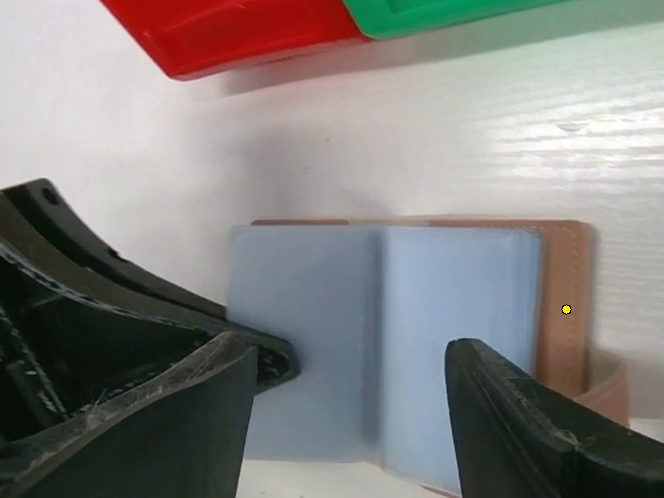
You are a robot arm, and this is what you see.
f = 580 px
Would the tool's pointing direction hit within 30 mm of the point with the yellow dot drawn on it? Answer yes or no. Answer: No.
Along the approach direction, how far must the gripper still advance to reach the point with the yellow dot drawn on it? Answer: 32 mm.
